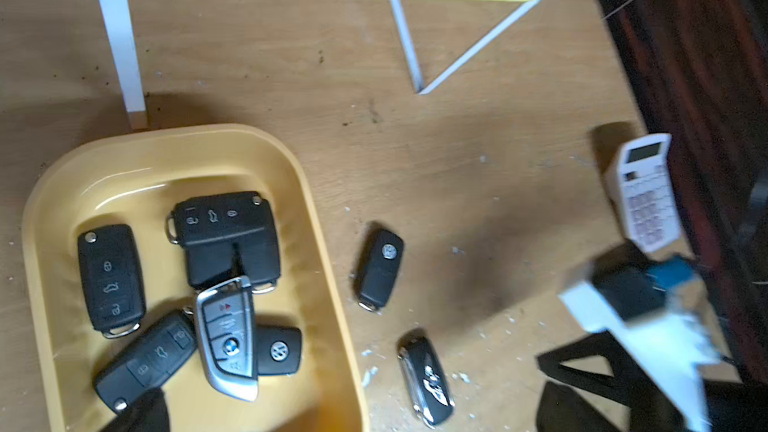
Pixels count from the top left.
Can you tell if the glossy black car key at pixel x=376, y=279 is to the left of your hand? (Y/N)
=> N
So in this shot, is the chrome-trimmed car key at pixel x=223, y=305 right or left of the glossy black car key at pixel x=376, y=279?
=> left
